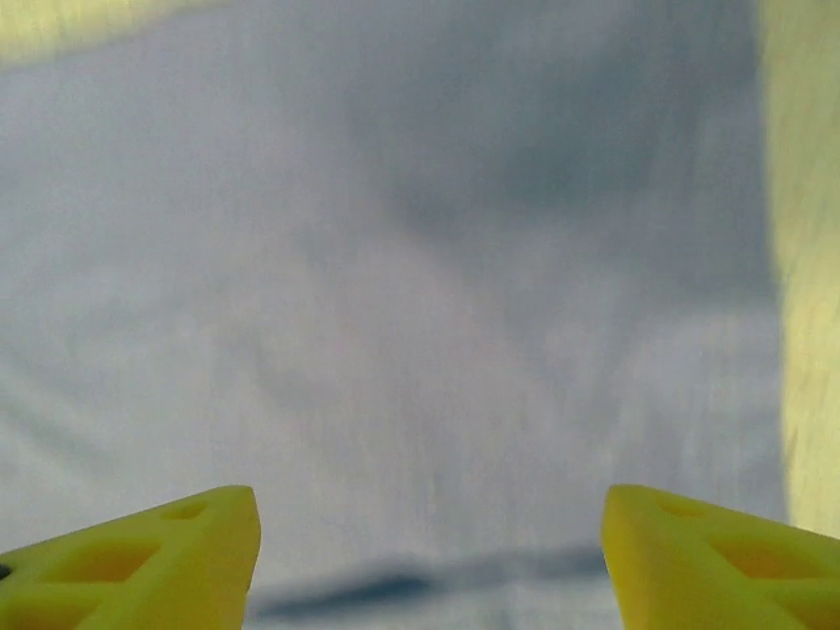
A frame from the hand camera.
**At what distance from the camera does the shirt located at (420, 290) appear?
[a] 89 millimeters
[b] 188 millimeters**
b

